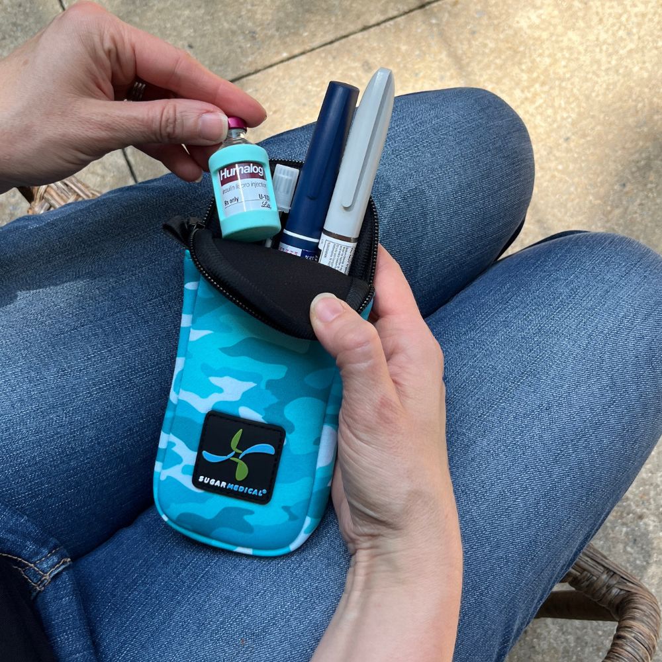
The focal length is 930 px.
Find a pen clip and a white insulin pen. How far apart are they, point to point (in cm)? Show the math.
Pen clip: pixel (370, 129), depth ≈ 41.0 cm
White insulin pen: pixel (358, 173), depth ≈ 41.3 cm
Gap across the image ≈ 1.9 cm
Depth gap = 41.3 - 41.0 = 0.3 cm
Distance = √(gap across the image² + depth gap²) = √(1.9² + 0.3²) = 1.9 cm
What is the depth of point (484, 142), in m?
0.512
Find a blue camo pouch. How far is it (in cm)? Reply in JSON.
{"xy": [251, 391], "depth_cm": 42.8}
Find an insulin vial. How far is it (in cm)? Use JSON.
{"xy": [243, 187], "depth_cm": 40.6}
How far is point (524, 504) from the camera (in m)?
0.442
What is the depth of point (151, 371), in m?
0.455
